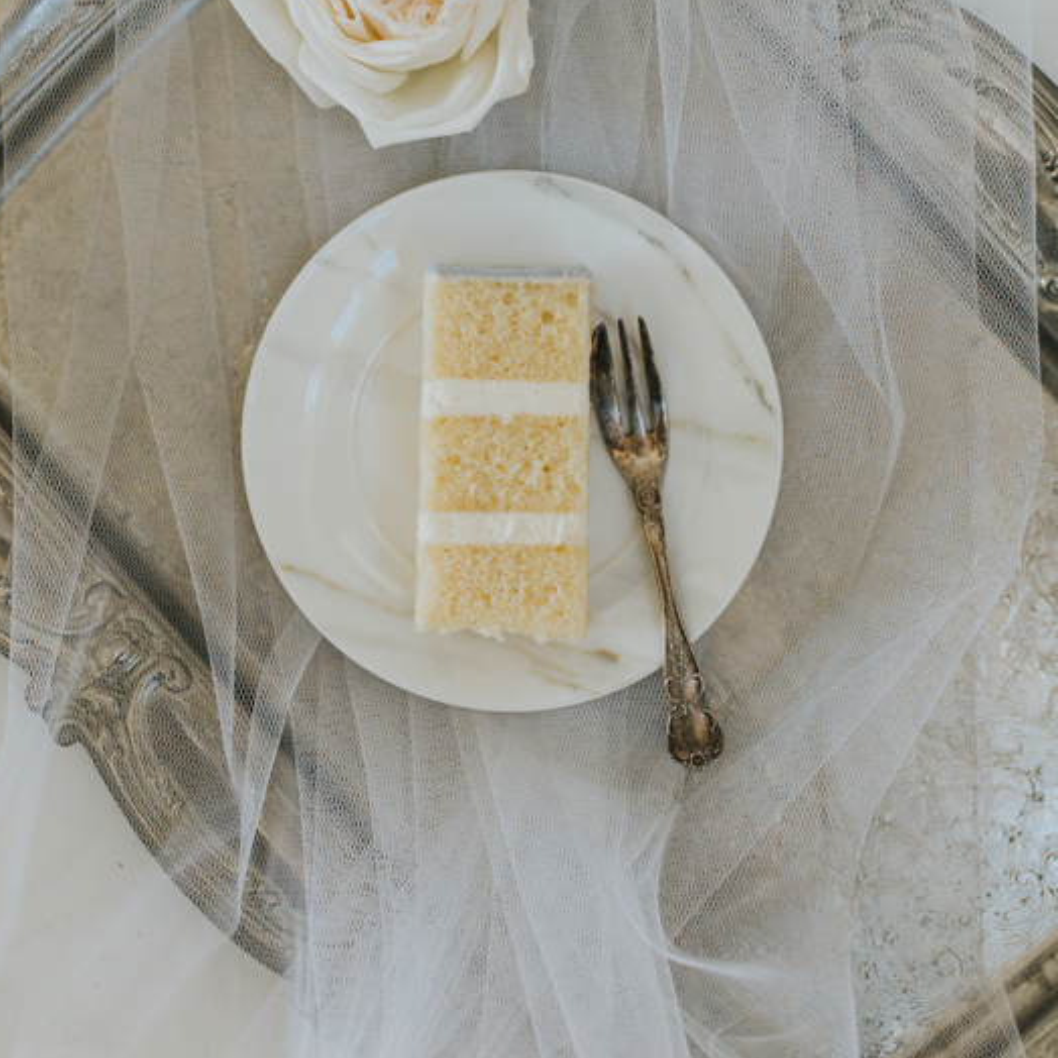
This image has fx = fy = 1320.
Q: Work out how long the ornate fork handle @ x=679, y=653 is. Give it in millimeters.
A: ~90 mm.
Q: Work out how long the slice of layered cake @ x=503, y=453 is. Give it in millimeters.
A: ~114 mm.
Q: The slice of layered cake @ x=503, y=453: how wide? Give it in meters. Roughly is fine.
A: ~0.05 m.
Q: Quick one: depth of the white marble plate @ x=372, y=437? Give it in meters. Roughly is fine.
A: ~0.43 m.
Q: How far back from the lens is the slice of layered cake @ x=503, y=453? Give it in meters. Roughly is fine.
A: ~0.41 m.
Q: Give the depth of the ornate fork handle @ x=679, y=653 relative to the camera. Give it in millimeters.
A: ~416 mm.
